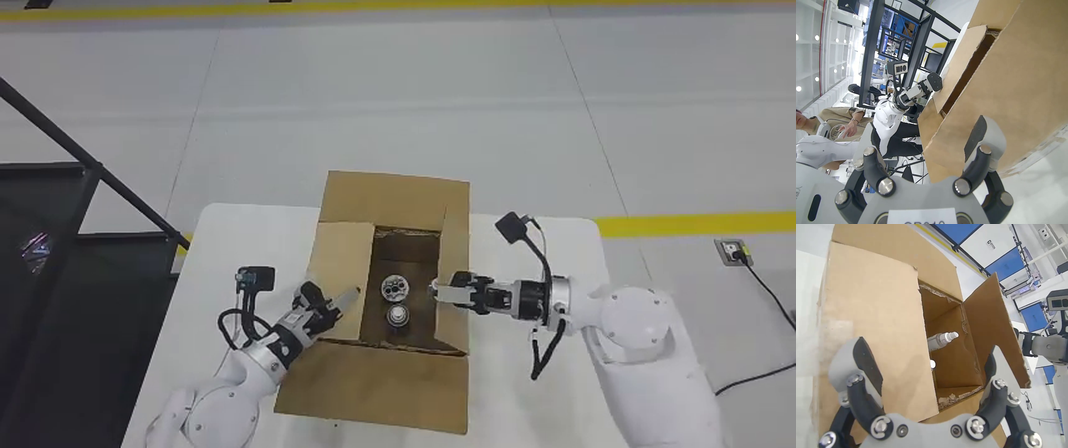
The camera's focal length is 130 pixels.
depth from camera for the grey plate @ 926,440
A) 3.1 centimeters
B) 5.5 centimeters
C) 9.9 centimeters

B)

camera distance: point 964,285 less than point 940,302?
A) No
B) Yes

A)

Depth to point 829,345, please.
A) 7.1 centimeters
B) 11.9 centimeters

B)

